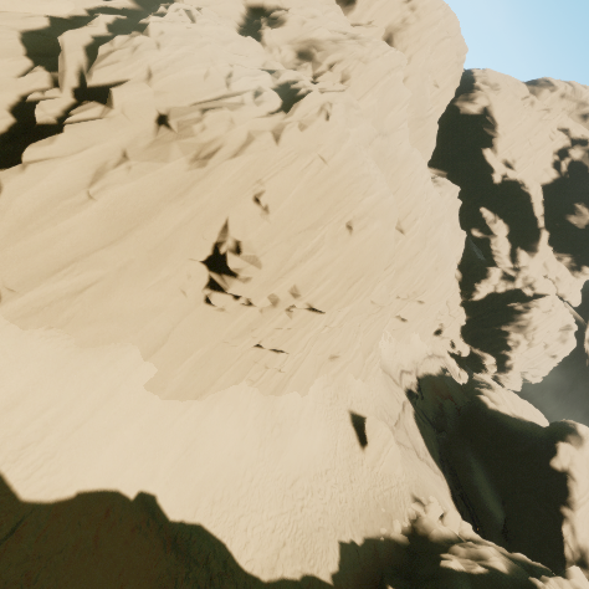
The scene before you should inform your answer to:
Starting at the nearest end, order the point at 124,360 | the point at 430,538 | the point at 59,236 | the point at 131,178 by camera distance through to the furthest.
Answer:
the point at 59,236
the point at 131,178
the point at 124,360
the point at 430,538

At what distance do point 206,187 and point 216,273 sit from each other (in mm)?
3199

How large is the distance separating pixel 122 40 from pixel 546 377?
72.3m

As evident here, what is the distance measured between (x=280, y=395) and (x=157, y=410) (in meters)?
7.92

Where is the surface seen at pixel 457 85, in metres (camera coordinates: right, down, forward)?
(23.62, -30.29, 53.11)

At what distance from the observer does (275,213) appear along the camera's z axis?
1453 cm

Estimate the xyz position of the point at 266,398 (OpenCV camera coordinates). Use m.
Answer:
(-1.26, 4.97, 20.14)

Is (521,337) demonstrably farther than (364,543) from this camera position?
Yes

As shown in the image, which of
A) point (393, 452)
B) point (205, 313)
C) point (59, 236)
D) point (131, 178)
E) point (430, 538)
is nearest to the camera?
point (59, 236)

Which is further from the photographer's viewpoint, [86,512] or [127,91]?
[127,91]

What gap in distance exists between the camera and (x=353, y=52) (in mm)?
19943

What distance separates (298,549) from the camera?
1787 cm

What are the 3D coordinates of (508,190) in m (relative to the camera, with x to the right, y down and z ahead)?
(31.28, -15.18, 54.18)

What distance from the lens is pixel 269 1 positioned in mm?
23673

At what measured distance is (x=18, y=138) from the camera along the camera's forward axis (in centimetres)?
1292

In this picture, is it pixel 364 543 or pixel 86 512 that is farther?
pixel 364 543

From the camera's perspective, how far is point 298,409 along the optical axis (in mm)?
22114

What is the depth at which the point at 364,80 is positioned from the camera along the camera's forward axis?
1970 cm

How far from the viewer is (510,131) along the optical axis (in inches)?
2064

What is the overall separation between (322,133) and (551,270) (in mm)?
51600

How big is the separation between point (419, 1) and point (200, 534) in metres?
46.4

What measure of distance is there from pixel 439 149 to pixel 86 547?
5998 centimetres

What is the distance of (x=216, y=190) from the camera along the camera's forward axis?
13565 millimetres
